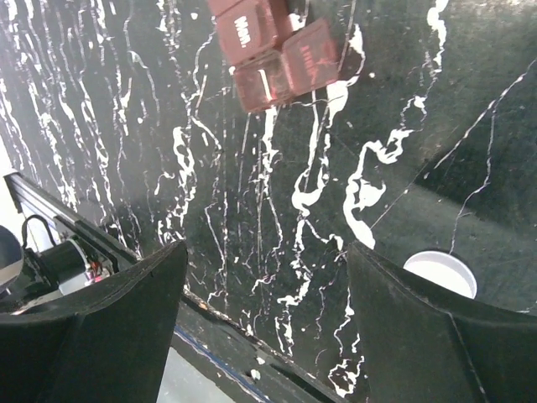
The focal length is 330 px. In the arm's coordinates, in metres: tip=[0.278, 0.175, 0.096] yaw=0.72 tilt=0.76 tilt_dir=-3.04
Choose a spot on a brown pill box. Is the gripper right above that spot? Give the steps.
Brown pill box: at (310, 56)
Going straight down, the gripper lands at: (347, 190)
Error right in the picture ≈ -0.011 m
Error up in the picture ≈ 0.078 m
Picture right, in the arm's axes = (cos(yaw), sin(yaw)) = (cos(0.72), sin(0.72)) = (0.752, 0.659)
Picture up, in the arm's axes = (-sin(yaw), cos(yaw)) = (-0.659, 0.752)
Move = error right · picture right + error up · picture up = -0.011 · (0.752, 0.659) + 0.078 · (-0.659, 0.752) = (-0.060, 0.051) m
New position = tip + move = (0.278, 0.175) + (-0.060, 0.051) = (0.218, 0.226) m
Distance to move = √((-0.060)² + 0.051²) = 0.079 m
Lined up (within 0.02 m)? 0.079 ≥ 0.02, so no
